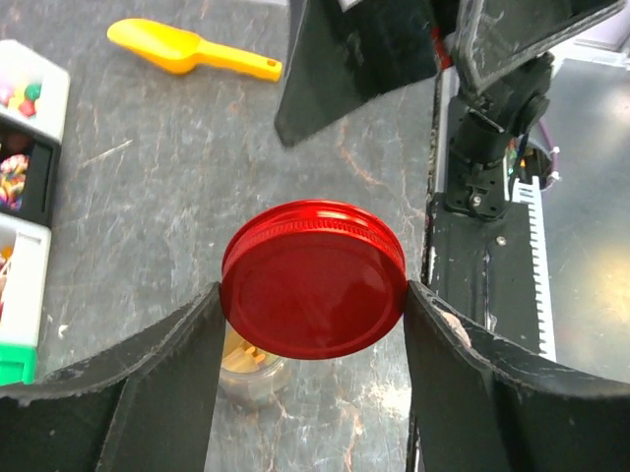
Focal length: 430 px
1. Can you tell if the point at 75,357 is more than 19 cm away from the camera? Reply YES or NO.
YES
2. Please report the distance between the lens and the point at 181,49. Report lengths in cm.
56.2 cm or so.
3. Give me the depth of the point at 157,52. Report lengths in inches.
Around 21.8 in.
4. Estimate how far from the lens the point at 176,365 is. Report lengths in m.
It's roughly 0.089 m from the lens.
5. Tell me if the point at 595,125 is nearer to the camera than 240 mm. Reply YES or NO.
NO
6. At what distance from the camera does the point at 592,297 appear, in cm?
About 44.5 cm from the camera.
